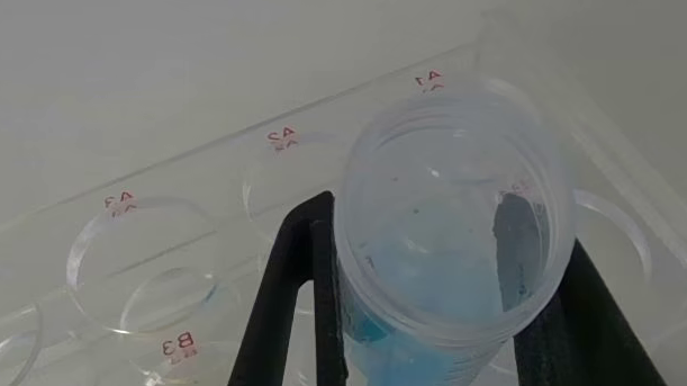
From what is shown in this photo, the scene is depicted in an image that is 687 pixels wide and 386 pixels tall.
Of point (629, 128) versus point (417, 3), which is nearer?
point (629, 128)

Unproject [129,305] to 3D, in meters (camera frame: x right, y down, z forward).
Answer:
(-0.066, 0.035, 0.224)

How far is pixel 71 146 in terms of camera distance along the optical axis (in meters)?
0.262

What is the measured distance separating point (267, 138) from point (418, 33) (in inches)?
3.07

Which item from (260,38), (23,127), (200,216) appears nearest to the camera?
(200,216)

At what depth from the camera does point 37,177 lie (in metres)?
0.255

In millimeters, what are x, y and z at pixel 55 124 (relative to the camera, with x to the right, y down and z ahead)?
(-104, -25, 269)

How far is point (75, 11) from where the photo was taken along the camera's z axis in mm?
303

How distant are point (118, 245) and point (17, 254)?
33mm

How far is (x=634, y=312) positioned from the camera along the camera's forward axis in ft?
0.716

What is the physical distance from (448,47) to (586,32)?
0.056 m

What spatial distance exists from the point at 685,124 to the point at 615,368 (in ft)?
0.665

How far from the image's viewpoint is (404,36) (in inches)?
11.43

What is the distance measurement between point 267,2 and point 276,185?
0.093 metres

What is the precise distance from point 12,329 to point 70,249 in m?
0.031

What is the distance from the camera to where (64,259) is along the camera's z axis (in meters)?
0.234

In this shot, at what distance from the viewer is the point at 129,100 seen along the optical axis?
274mm

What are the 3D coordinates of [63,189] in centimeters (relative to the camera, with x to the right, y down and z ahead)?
(-9.6, -0.1, 25.1)

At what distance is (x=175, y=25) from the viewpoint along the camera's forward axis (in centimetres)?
29.7

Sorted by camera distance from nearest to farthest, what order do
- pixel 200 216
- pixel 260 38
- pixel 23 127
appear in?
pixel 200 216, pixel 23 127, pixel 260 38

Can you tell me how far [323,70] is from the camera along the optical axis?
281mm

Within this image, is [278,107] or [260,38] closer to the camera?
[278,107]

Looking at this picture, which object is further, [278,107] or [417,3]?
[417,3]
